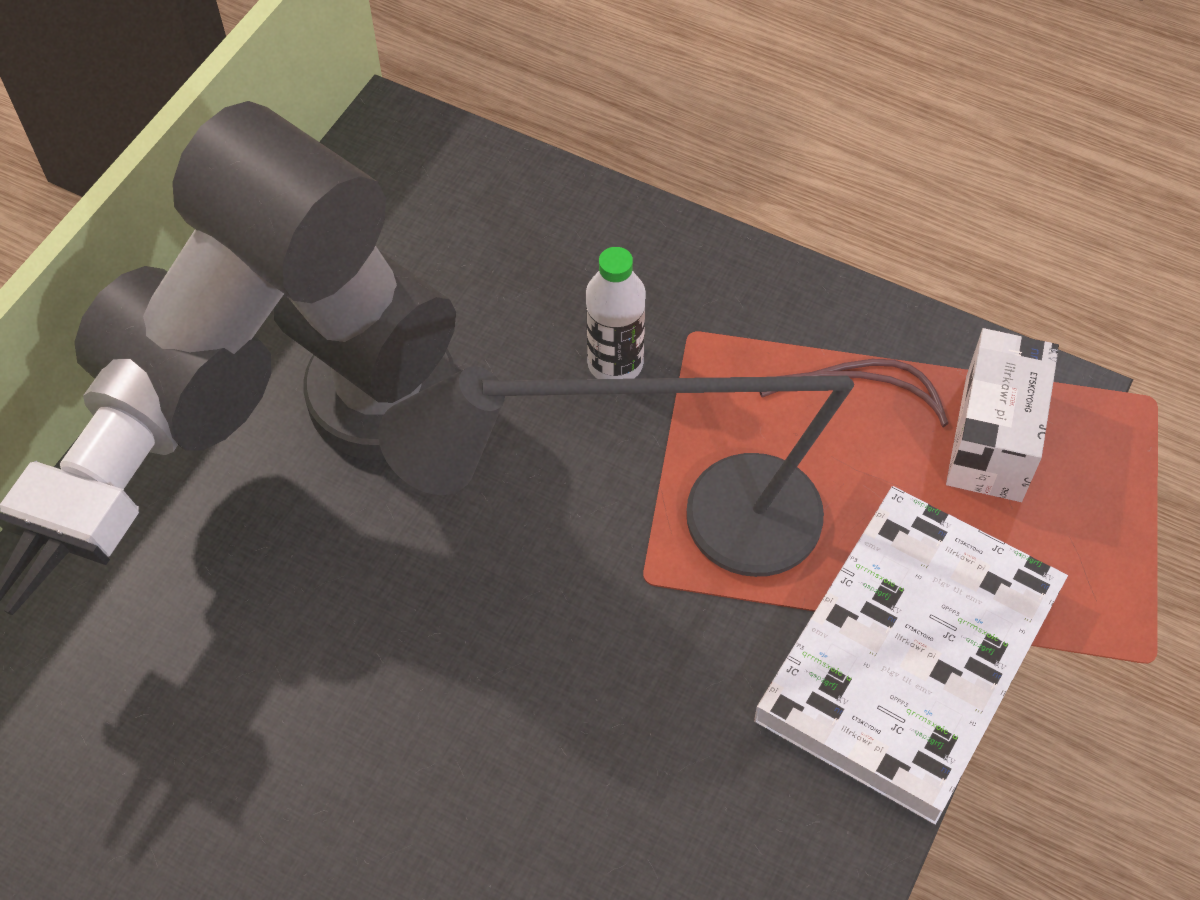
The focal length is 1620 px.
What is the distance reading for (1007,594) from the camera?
1.40 metres

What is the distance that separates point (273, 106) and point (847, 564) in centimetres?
72.4

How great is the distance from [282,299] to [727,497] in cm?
43.4

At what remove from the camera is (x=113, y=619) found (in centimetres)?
143.0

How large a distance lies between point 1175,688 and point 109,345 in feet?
4.98

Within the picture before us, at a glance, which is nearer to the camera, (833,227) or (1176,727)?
(1176,727)

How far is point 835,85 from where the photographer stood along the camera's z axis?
2.76 meters

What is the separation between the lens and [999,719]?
7.092 feet

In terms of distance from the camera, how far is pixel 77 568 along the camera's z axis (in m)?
1.46

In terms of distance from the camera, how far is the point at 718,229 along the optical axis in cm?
165.3

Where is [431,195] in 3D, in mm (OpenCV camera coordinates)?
(-175, -264, 1679)

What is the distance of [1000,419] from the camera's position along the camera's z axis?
1433 mm

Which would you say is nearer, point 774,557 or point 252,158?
point 252,158

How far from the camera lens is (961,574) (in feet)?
4.62

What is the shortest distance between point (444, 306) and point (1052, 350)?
55.2 centimetres

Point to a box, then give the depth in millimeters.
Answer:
[1003,415], 1435 millimeters

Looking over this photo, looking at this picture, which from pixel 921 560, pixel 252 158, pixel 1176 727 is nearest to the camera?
pixel 252 158

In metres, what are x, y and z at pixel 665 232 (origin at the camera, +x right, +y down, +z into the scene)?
(0.067, -0.222, 1.651)
